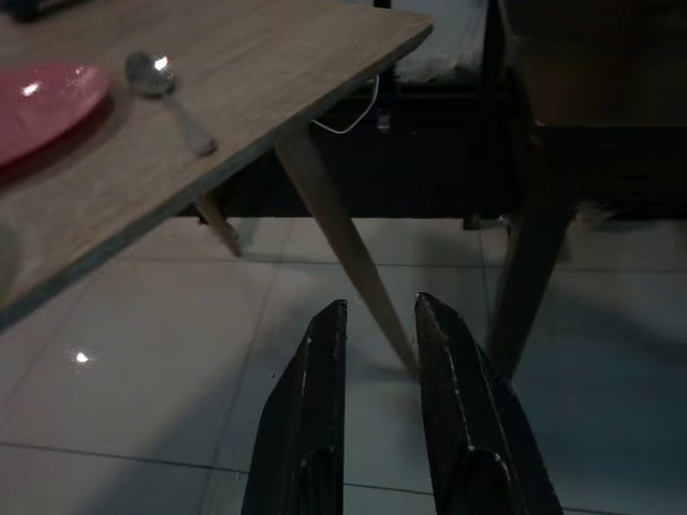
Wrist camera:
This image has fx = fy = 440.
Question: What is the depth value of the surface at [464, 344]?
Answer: Approximately 0.084 m.

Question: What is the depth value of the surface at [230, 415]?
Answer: Approximately 0.879 m.

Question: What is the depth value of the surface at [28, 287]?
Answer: Approximately 0.259 m.

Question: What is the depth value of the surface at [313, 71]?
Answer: Approximately 0.381 m.

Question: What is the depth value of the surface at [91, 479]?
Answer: Approximately 0.828 m.

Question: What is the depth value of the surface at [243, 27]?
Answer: Approximately 0.466 m.

